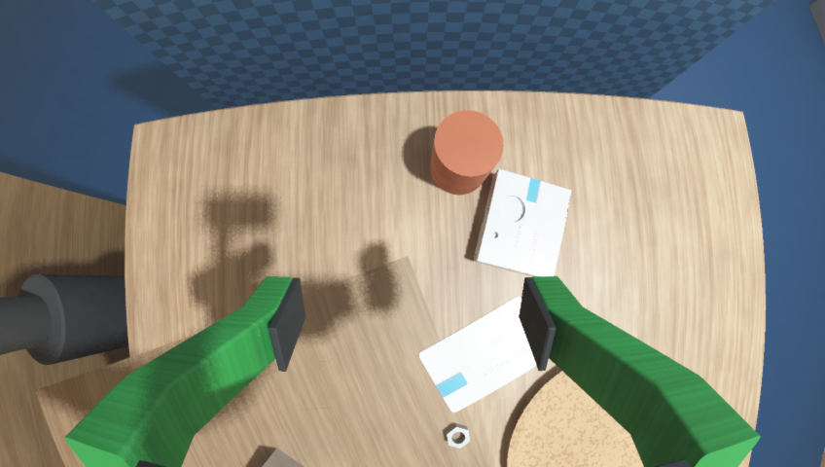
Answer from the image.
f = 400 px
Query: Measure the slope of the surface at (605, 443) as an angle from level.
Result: ~0°
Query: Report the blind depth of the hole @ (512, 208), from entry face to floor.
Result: ~0.4 cm
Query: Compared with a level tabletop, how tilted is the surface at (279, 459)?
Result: ~90°
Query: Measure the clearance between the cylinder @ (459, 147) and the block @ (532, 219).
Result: ~0.6 cm
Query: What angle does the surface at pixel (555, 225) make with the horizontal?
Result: ~0°
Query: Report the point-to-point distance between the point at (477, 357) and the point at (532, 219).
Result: ~10.8 cm
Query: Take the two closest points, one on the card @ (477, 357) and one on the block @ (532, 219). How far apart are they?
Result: ~1.7 cm
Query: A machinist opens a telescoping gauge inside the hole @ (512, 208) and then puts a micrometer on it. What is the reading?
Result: ~1.9 cm
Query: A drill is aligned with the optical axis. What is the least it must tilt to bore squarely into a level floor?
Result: ~5°
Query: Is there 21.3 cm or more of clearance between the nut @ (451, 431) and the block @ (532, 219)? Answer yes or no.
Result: no
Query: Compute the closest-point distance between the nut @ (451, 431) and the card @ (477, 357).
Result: ~0.9 cm
